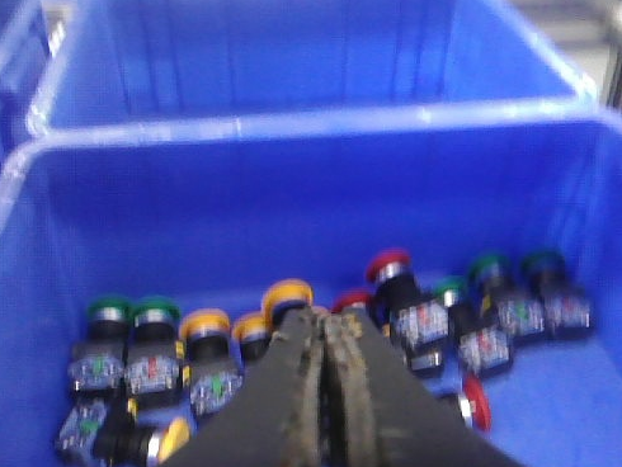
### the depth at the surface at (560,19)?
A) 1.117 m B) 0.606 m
A

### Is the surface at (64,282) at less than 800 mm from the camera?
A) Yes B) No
A

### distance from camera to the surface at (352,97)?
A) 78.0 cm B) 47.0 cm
A

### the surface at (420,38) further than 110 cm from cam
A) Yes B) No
B

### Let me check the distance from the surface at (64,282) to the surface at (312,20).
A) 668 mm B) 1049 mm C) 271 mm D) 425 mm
D

